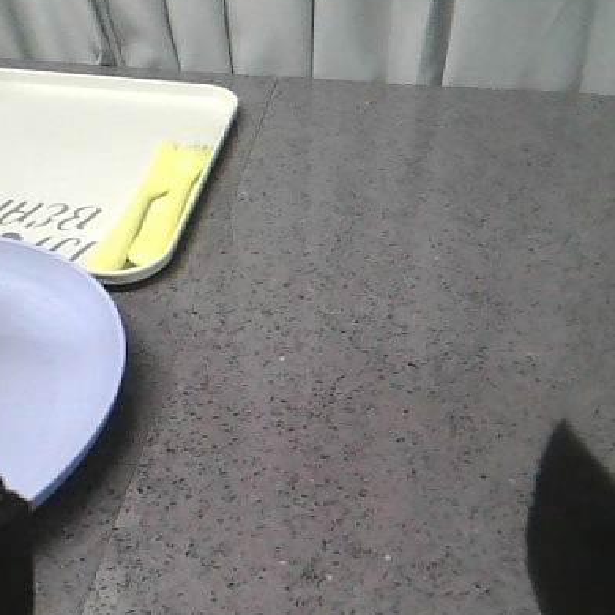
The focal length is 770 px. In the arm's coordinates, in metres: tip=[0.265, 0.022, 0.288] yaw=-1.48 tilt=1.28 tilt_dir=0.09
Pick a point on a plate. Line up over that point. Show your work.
Plate: pixel (19, 404)
Spot straight below the gripper: below the picture
Error right in the picture ~ -0.125 m
Error up in the picture ~ 0.199 m
Picture right, in the arm's axes = (cos(yaw), sin(yaw)) = (cos(-1.48), sin(-1.48)) = (0.091, -0.996)
Picture up, in the arm's axes = (-sin(yaw), cos(yaw)) = (0.996, 0.091)
Move = error right * picture right + error up * picture up = -0.125 * (0.091, -0.996) + 0.199 * (0.996, 0.091) = (0.187, 0.143) m
Goal = tip + move = (0.265, 0.022) + (0.187, 0.143) = (0.452, 0.165) m
Distance to move = sqrt(0.187**2 + 0.143**2) = 0.235 m
Lined up before moving (within 0.02 m)? 0.235 >= 0.02, so no
